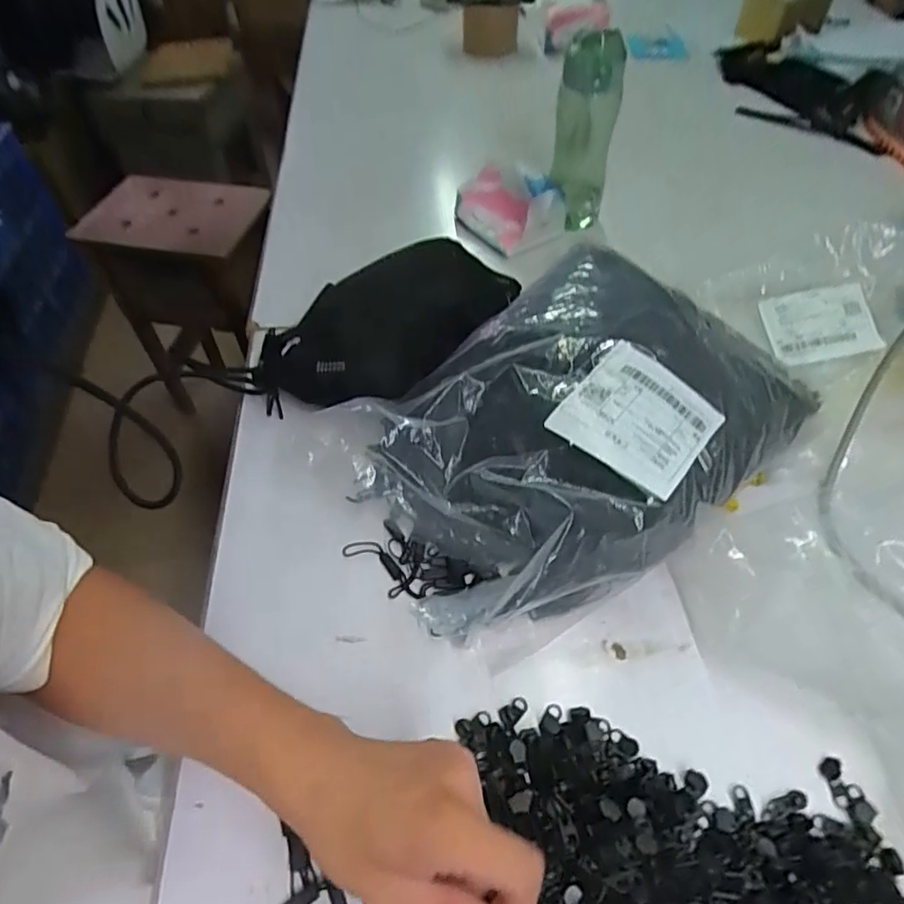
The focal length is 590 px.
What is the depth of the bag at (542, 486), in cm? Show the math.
Opposite edges: (420, 620), (771, 355)
Actual size ~ 36.2 cm
Size in the image = sqrt((771 - 420)**2 + (620 - 355)**2) = 440 px
Depth = focal length * actual size / size in the image = 590 * 36.2 / 440 = 48.5 cm
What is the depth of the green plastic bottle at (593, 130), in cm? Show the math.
Opposite edges: (599, 30), (570, 230)
Actual size ~ 24.2 cm
Size in the image = sqrt((599 - 570)**2 + (230 - 30)**2) = 202 px
Depth = focal length * actual size / size in the image = 590 * 24.2 / 202 = 70.7 cm
